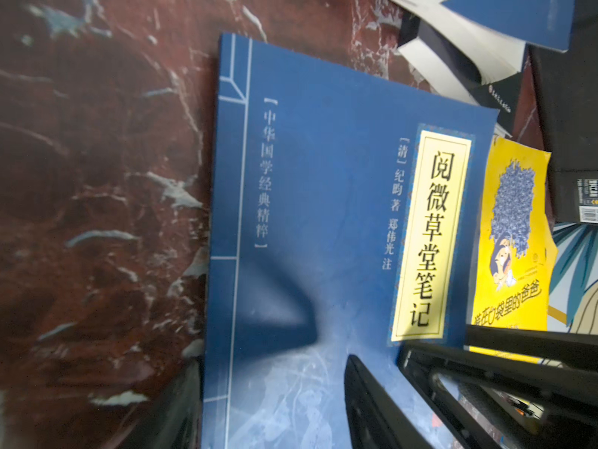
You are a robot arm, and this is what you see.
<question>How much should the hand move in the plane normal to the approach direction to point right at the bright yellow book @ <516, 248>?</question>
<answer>Right by 24.8 centimeters; down by 4.8 centimeters</answer>
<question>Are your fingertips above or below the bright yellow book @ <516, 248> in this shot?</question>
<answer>Below</answer>
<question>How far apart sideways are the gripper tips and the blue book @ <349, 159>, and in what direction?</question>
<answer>Right by 3.0 centimeters</answer>
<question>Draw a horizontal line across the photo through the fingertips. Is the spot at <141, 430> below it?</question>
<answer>Yes</answer>
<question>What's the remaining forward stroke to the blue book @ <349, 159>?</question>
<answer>3.7 centimeters</answer>
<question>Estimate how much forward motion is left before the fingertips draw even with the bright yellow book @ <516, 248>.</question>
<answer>15.4 centimeters</answer>
